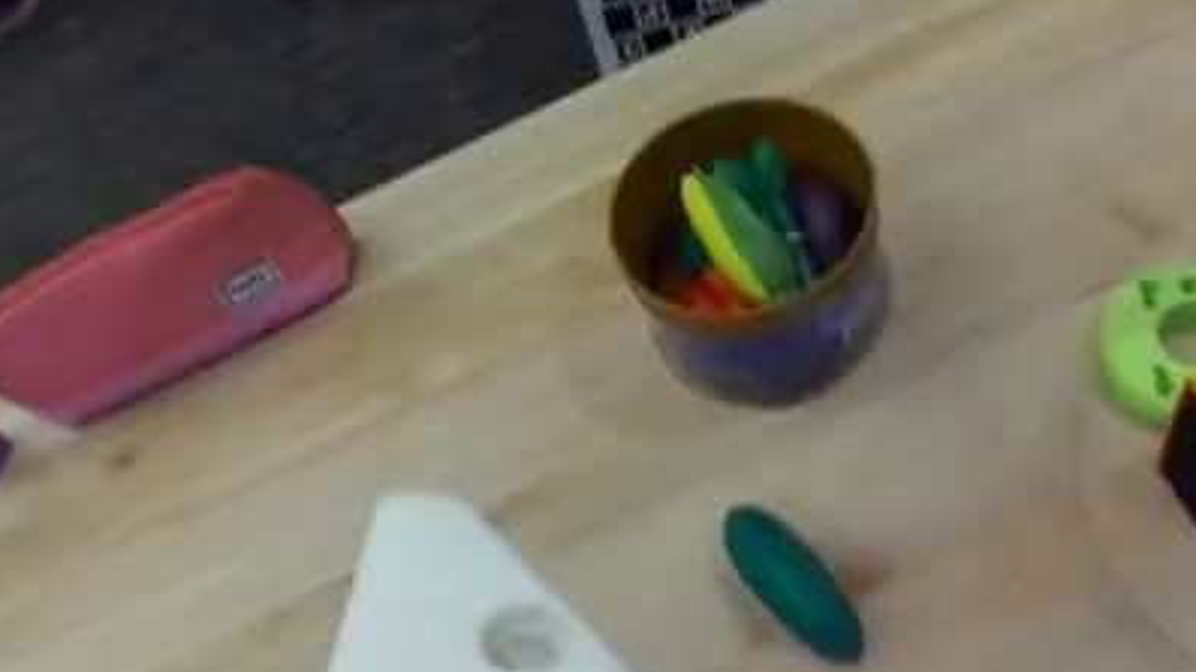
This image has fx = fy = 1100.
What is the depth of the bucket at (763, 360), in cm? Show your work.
Physical size ~ 16.2 cm
Opposite edges: (727, 102), (769, 401)
Size in pixels = sqrt((769 - 727)**2 + (401 - 102)**2) = 302 px
Distance = focal length * physical size / size in pixels = 1100 * 16.2 / 302 = 59.0 cm
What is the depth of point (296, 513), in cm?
64.0
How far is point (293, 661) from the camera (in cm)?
58.8
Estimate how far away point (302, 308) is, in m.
0.713
